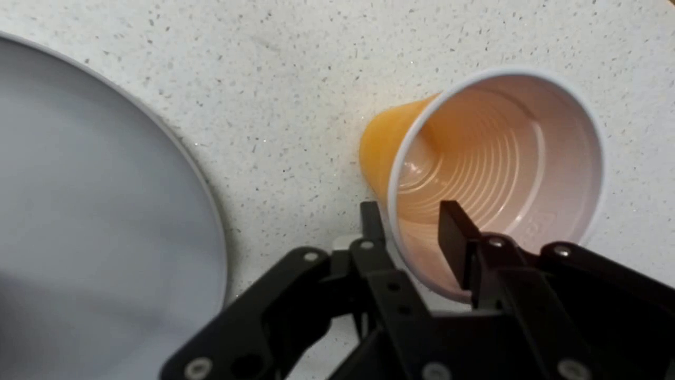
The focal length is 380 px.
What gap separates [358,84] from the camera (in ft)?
0.800

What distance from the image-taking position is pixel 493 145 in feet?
0.683

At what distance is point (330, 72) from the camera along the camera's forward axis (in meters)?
0.238

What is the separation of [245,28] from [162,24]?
44 mm

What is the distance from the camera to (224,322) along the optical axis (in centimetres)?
9.1

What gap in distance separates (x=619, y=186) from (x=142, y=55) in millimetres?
355

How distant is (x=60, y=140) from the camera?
21.5 cm

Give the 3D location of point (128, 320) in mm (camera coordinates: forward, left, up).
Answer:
(254, 140, -89)

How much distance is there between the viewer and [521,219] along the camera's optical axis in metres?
0.196

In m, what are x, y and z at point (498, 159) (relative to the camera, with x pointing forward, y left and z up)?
(0.208, -0.085, 0.014)

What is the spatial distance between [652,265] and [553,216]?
24.1 centimetres

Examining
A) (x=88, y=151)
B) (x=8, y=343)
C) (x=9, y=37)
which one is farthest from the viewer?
(x=8, y=343)

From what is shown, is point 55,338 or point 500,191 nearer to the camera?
point 500,191

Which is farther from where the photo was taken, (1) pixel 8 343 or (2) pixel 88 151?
(1) pixel 8 343

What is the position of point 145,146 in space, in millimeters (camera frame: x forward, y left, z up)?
(222, 112, 22)

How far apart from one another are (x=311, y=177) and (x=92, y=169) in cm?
12.9

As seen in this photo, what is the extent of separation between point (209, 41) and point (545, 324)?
21.2 cm

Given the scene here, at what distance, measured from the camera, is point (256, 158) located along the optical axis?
0.801ft

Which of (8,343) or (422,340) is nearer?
(422,340)

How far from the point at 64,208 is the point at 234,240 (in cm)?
9.9

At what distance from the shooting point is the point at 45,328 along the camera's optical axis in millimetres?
245

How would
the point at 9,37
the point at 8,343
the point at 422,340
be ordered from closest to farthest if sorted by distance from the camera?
1. the point at 422,340
2. the point at 9,37
3. the point at 8,343

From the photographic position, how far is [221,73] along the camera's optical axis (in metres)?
0.225
